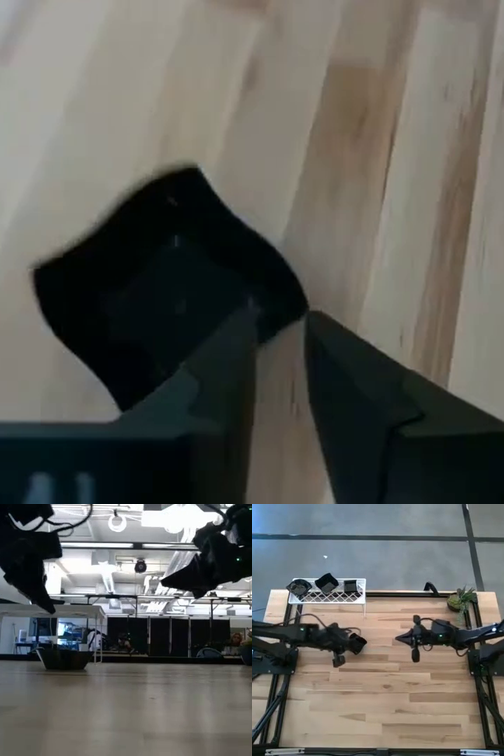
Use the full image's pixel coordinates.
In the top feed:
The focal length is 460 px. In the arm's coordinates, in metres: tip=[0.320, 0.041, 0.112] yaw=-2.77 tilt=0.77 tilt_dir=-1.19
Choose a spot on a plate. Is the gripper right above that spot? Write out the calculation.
Plate: at (161, 286)
Spot straight below the gripper: (269, 393)
Gap right in the picture: about -0.051 m
Gap up in the picture: about 0.047 m
Picture right, in the arm's axes = (cos(yaw), sin(yaw)) = (cos(-2.77), sin(-2.77)) = (-0.932, -0.363)
Picture up, in the arm's axes = (-sin(yaw), cos(yaw)) = (0.363, -0.932)
Move = gap right * picture right + gap up * picture up = -0.051 * (-0.932, -0.363) + 0.047 * (0.363, -0.932) = (0.065, -0.025) m
New position = tip + move = (0.320, 0.041) + (0.065, -0.025) = (0.385, 0.016) m
Length of the move = sqrt(0.065^2 + (-0.025)^2) = 0.070 m
Lined up (within 0.02 m)? 0.070 >= 0.02, so no
